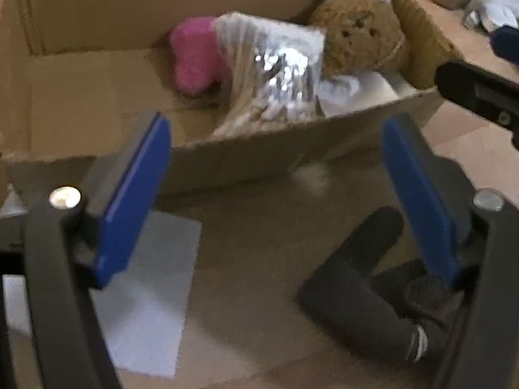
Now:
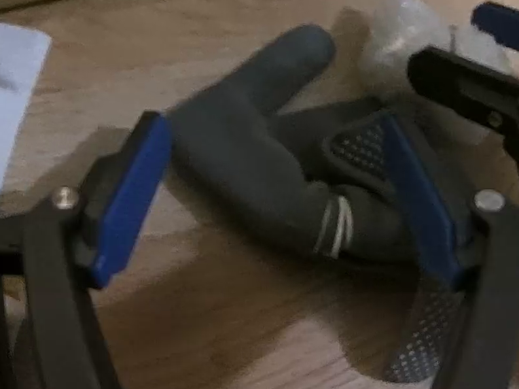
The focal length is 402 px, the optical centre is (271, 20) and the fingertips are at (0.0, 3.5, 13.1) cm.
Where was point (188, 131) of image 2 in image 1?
[316, 294]
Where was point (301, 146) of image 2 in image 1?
[390, 296]
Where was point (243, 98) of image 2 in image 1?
[348, 265]
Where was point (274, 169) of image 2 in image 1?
[378, 312]
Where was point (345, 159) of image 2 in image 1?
[417, 301]
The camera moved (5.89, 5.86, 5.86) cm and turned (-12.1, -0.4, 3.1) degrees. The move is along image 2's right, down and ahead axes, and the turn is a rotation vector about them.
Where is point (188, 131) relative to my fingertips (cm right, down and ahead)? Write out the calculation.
Same point in image 1: (316, 294)
Lens distortion: too large to triangulate
Depth by eye ≈ 12.4 cm
Right of the camera ≈ -2.7 cm
Down from the camera ≈ 3.6 cm
Offset = (right, down, depth) - fingertips = (-2.7, 3.6, 12.4) - (0.0, 3.5, 13.1) = (-2.7, 0.1, -0.7) cm
Between the fingers? maybe
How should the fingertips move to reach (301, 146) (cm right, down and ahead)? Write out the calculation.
Same point in image 1: (390, 296)
Lens distortion: too large to triangulate
Depth by eye ≈ 13.0 cm
Right of the camera = (x - centre x) · depth / focal length = (301 - 271) · 13.0 / 402 = 1.0 cm
Down from the camera = (y - centre y) · depth / focal length = (146 - 20) · 13.0 / 402 = 4.1 cm
Offset = (right, down, depth) - fingertips = (1.0, 4.1, 13.0) - (0.0, 3.5, 13.1) = (1.0, 0.6, -0.1) cm
Between the fingers? yes
